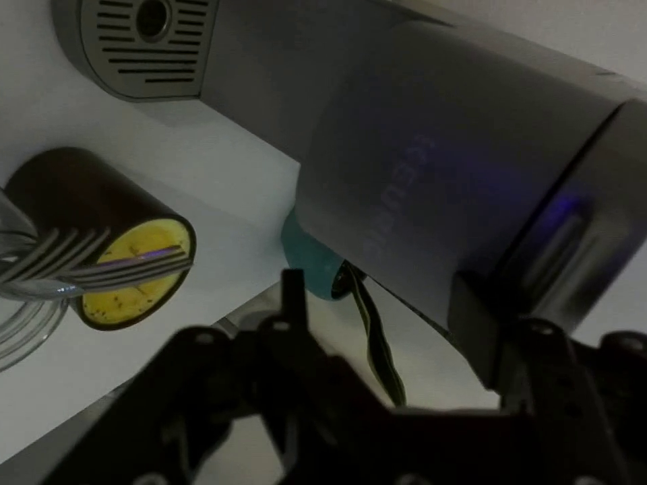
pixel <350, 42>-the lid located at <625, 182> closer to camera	lid located at <625, 182>
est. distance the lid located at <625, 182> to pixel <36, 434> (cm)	57.4
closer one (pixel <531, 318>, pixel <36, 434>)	pixel <531, 318>
